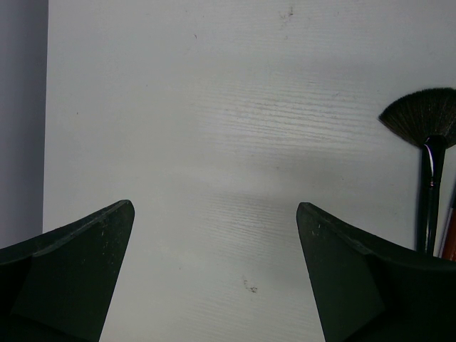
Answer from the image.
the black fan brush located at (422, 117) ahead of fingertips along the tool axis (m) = 0.102
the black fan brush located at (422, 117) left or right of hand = right
